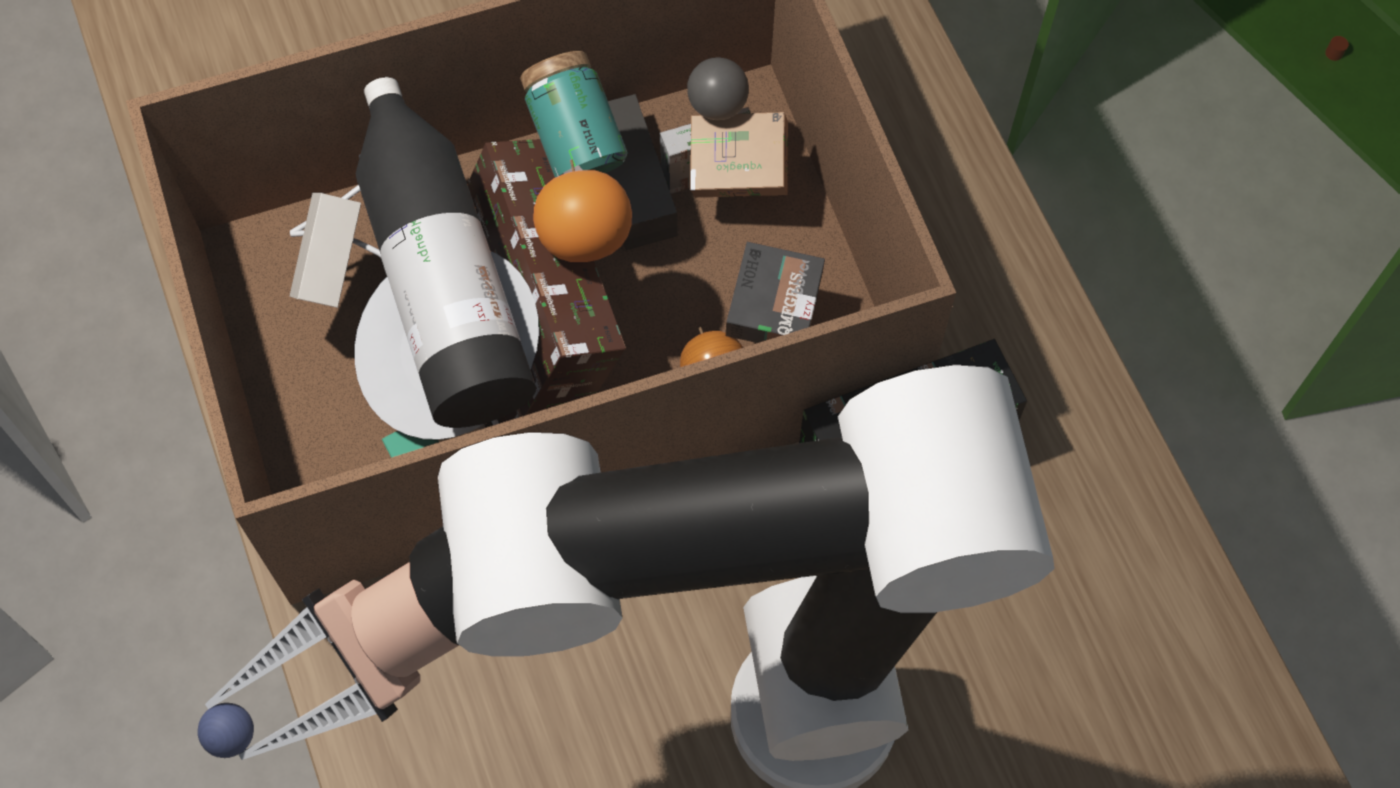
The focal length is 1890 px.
am i right that the box at [739, 155] is further from camera than the ball at [225, 730]
Answer yes or no.
yes

From where the camera stands, is pixel [1333, 8] or pixel [392, 333] closer?
pixel [392, 333]

Say the depth of pixel [843, 109]. Answer in cm. A rough figure will do.
approx. 167 centimetres

Which is at a greater distance from the camera, pixel [1345, 522] or pixel [440, 45]?
pixel [1345, 522]

Work out how far pixel [333, 407] is from the camera's viewpoint. Answer in cm. A rough figure will do.
approx. 173 centimetres

